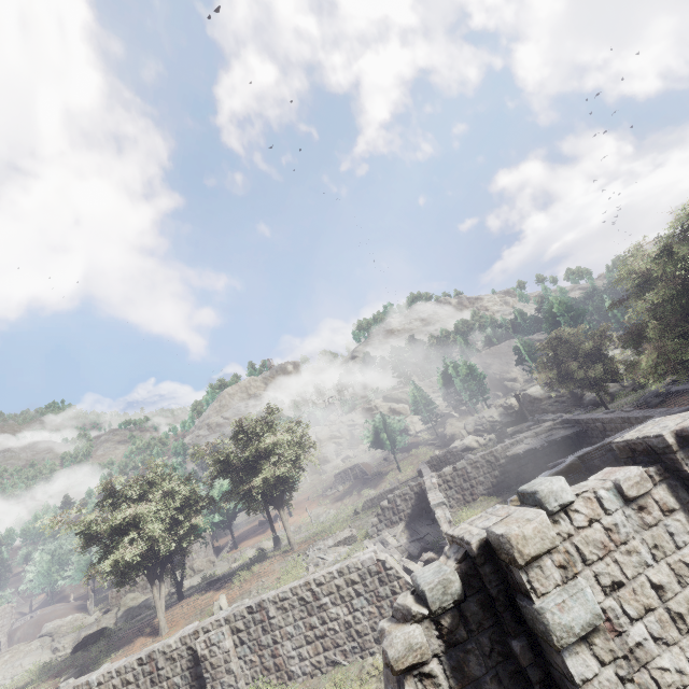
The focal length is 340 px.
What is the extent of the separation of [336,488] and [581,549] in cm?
5678

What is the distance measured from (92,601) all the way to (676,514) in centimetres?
6851

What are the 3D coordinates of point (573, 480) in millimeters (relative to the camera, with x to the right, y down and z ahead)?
(8145, 4849, 12266)

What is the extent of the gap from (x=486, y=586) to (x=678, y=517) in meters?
3.86

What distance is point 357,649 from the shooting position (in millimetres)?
12625

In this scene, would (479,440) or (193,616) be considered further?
(479,440)

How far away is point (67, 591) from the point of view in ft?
255

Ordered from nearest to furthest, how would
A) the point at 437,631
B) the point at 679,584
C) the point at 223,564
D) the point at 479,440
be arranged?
the point at 437,631 < the point at 679,584 < the point at 223,564 < the point at 479,440

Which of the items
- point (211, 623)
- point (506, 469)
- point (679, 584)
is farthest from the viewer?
point (506, 469)

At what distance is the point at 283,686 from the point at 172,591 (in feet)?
108

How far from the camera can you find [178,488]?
80.8ft

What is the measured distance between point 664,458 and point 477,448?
42.1 metres

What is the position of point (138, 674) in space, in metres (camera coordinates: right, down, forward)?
(-8.22, 13.15, 13.73)

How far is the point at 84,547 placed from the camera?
2217 cm

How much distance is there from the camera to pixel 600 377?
928 inches

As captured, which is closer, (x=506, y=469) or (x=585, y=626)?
(x=585, y=626)

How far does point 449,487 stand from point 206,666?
15.2 m

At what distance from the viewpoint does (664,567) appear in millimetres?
5875

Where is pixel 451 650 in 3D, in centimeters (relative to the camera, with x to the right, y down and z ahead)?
(166, 474, 534)

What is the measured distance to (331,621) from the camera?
13.0 metres

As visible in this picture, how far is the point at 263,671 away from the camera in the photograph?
513 inches

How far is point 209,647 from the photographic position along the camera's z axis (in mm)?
13281
